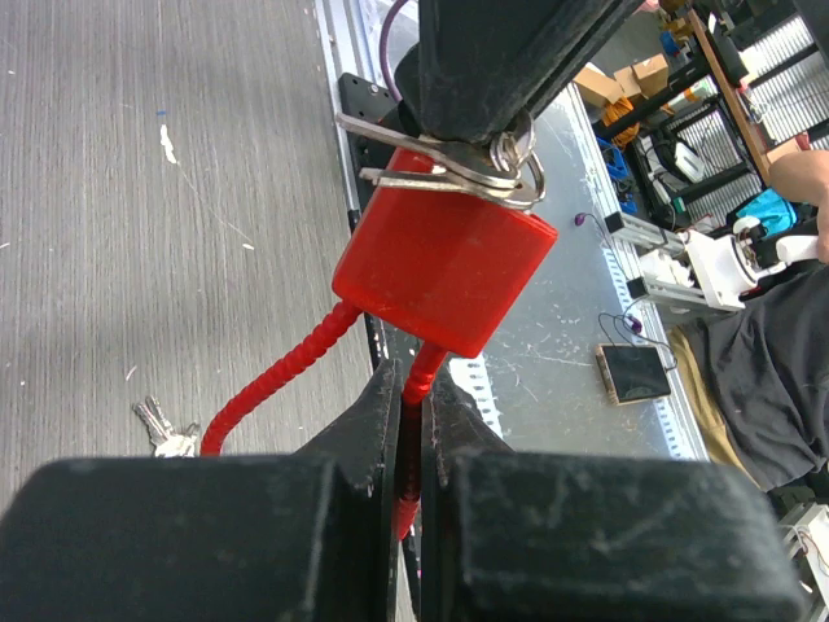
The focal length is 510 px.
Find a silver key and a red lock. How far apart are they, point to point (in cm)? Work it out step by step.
Silver key: pixel (171, 443), depth ≈ 29.3 cm
Red lock: pixel (438, 264), depth ≈ 9.1 cm
Offset in the image plane ≈ 16.8 cm
Depth offset = 29.3 − 9.1 = 20.2 cm
Distance = √(offset in the image plane² + depth offset²) = √(16.8² + 20.2²) = 26.3 cm
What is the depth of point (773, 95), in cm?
302.1
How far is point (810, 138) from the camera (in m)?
2.90
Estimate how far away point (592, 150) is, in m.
0.90
